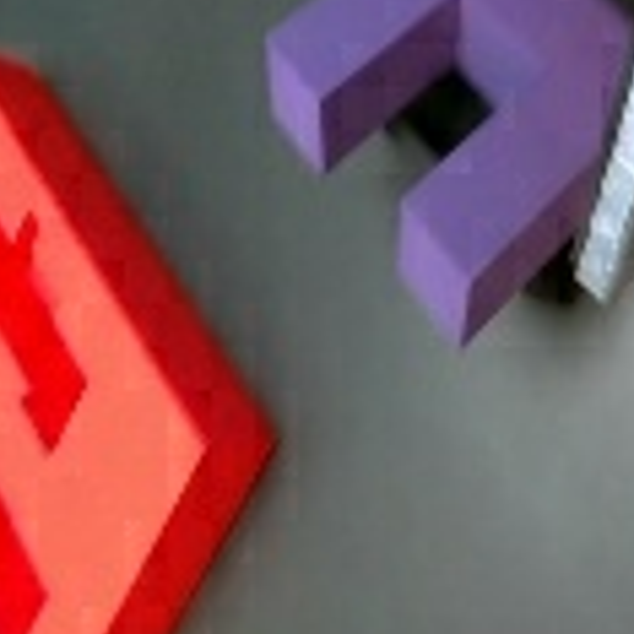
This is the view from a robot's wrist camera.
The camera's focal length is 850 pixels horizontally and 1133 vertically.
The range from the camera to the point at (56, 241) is 0.40 m.
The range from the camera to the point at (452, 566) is 0.34 m.
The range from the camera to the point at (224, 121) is 0.42 m.
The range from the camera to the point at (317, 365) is 0.38 m.
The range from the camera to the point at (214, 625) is 0.41 m.
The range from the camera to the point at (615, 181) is 0.12 m.
